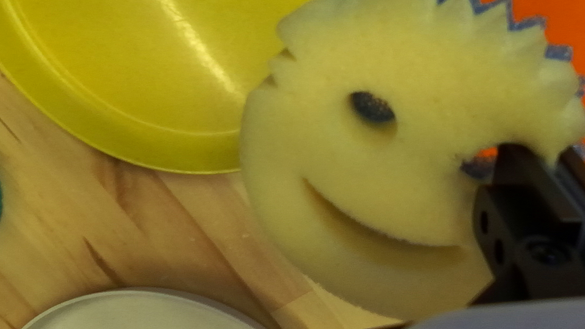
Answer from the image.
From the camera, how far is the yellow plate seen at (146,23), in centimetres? About 31.7 cm.
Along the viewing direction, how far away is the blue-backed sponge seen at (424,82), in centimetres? About 13.9 cm.
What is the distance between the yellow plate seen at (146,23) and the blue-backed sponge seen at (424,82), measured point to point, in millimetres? About 219 mm.
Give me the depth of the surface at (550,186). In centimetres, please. About 12.4 cm.
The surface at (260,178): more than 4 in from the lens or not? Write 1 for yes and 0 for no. 1
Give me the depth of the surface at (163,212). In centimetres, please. About 35.6 cm.
